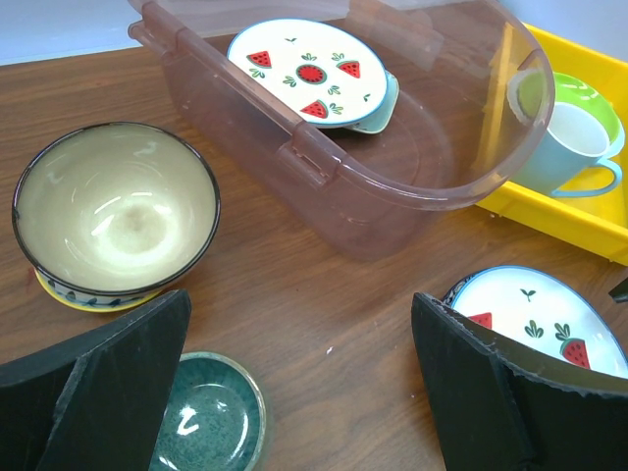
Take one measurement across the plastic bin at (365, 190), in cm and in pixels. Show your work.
Real size ~ 35.0 cm
Opposite edges: (199, 129), (544, 129)
Size in the image = 544 - 199 = 345 px
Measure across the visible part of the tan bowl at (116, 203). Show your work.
Real size ~ 12.9 cm
Opposite edges: (34, 264), (198, 155)
Size in the image = sqrt((198 - 34)**2 + (264 - 155)**2) = 197 px
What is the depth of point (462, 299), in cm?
35.8
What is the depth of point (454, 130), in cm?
54.4
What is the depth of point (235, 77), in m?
0.30
